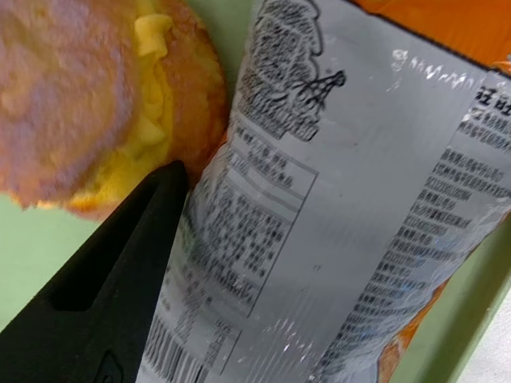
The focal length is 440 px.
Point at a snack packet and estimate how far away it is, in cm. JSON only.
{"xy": [438, 56], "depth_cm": 8.1}
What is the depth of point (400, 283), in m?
0.099
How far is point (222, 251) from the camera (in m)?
0.105
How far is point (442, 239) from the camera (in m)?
0.095
